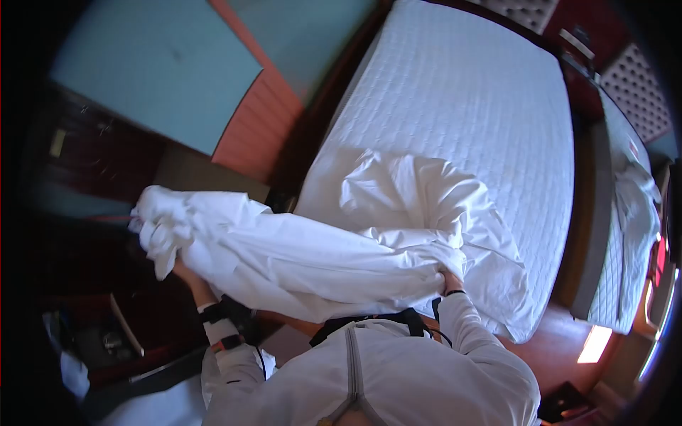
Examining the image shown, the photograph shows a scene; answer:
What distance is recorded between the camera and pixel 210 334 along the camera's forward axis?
323 millimetres

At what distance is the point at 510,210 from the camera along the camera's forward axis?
2.518ft

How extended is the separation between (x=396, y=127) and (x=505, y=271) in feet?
2.502

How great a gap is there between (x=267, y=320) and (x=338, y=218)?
1.013 meters

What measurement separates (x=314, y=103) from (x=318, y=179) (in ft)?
2.083

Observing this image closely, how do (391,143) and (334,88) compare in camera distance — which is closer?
(391,143)

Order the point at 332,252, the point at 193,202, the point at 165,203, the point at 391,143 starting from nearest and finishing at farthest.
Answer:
the point at 165,203 → the point at 193,202 → the point at 332,252 → the point at 391,143

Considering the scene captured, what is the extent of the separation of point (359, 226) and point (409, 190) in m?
0.227

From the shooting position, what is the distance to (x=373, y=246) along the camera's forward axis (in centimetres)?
58.5

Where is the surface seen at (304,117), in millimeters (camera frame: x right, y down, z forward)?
(-273, -556, 1172)

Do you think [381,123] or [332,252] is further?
[381,123]

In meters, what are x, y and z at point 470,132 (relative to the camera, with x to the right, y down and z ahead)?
(0.527, -0.357, 0.822)

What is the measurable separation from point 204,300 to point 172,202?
21.3cm

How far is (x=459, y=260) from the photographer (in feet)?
2.171

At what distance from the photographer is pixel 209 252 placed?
30.9cm

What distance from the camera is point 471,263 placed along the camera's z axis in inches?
28.98

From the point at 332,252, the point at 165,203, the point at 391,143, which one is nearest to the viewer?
the point at 165,203

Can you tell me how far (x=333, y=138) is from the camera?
2.994 feet

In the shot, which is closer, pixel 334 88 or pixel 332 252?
pixel 332 252

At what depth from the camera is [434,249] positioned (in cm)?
65.0

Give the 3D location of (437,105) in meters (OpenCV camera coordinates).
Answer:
(0.393, -0.491, 0.856)

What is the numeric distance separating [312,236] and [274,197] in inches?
37.69

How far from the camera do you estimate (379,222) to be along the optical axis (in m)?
0.805
